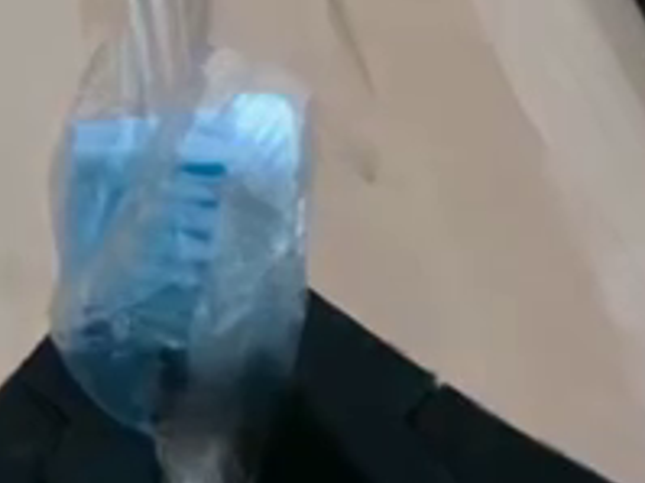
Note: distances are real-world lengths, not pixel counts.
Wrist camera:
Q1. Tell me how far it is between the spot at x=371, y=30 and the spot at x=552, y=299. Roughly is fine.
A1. 11 cm

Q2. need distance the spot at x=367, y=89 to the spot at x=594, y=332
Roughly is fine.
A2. 10 cm

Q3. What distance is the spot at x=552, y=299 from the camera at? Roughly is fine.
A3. 32 cm

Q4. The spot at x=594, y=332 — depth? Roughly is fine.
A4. 32 cm

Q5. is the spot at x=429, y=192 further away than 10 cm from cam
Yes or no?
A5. yes

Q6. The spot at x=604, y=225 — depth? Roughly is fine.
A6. 34 cm

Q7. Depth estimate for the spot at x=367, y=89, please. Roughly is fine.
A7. 35 cm

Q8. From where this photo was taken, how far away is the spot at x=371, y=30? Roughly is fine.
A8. 36 cm

